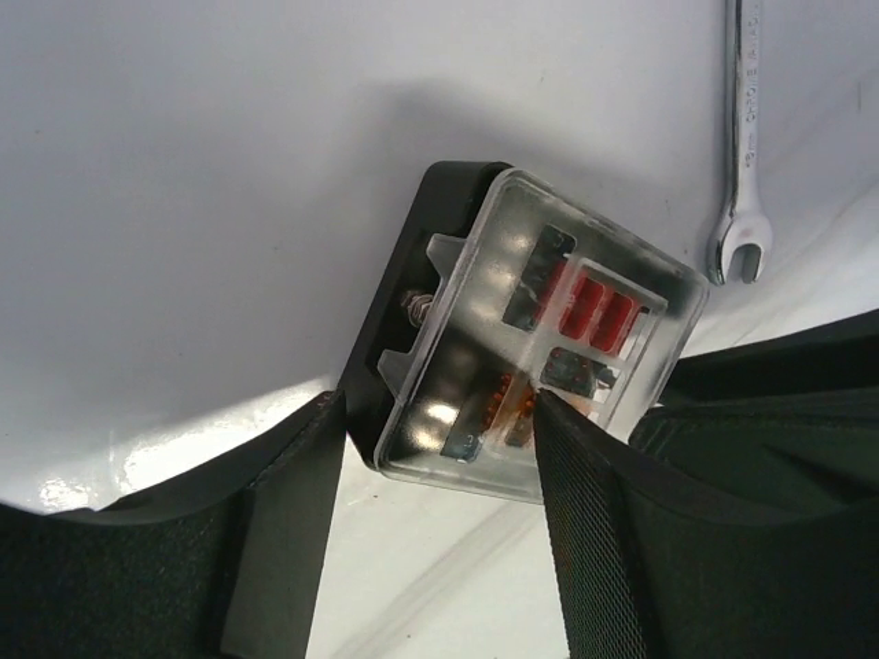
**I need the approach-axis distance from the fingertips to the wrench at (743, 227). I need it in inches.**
3.4 inches ahead.

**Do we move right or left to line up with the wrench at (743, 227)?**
Right, I think.

